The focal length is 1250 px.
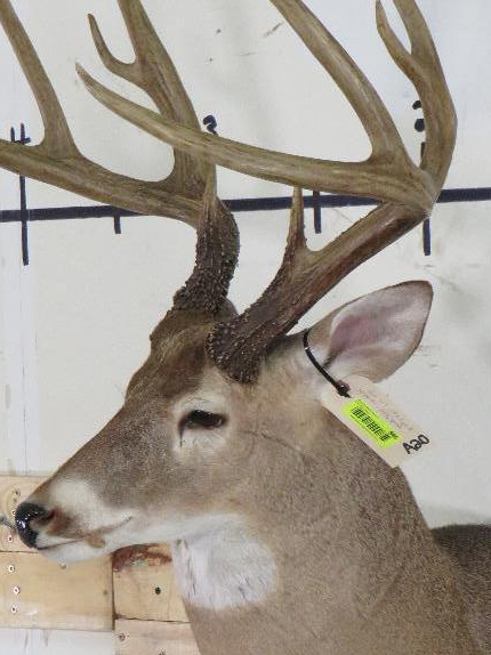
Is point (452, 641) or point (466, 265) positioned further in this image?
point (466, 265)

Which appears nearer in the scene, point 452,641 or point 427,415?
point 452,641

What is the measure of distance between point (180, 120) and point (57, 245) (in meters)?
0.64

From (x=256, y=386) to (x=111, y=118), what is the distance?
100 cm

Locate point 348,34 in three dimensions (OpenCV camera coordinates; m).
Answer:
(0.19, -0.55, 2.38)

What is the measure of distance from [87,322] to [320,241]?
53cm

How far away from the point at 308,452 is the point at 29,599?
3.42ft

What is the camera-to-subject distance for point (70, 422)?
2.59 meters

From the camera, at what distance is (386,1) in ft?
7.69

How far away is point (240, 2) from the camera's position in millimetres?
2458

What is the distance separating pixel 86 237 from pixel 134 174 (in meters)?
0.16

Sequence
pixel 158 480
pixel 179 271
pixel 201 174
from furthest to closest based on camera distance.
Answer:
pixel 179 271 > pixel 201 174 > pixel 158 480

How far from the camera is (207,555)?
5.80ft

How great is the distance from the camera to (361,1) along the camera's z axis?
237 centimetres

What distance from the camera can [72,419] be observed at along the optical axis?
260 cm

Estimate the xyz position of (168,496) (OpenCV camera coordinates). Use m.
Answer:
(-0.11, 0.23, 1.70)

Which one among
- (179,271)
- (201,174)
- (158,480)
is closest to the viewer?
(158,480)

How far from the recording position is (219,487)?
173cm

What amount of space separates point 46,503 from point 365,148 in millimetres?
1007

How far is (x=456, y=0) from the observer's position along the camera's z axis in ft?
7.49

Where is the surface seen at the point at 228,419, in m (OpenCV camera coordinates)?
(-0.02, 0.13, 1.75)

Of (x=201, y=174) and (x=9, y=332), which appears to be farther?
(x=9, y=332)

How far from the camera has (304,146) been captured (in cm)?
240
